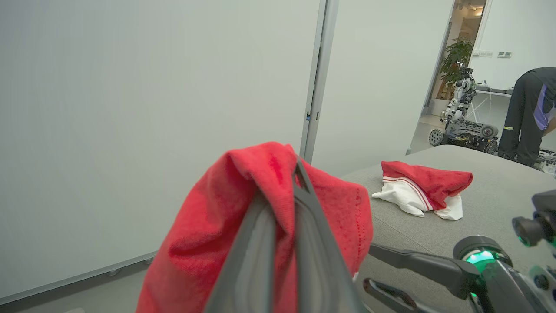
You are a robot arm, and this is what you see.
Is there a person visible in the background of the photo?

Yes, part of a person in dark clothing is visible in the background on the right.

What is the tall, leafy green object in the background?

A potted plant

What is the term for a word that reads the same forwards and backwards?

Such a word is called a palindrome.

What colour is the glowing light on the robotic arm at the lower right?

Green

As seen in the photo, which lies farther from the camera: the spot at (416, 187) or the point at (315, 119)?

I think the point at (315, 119).

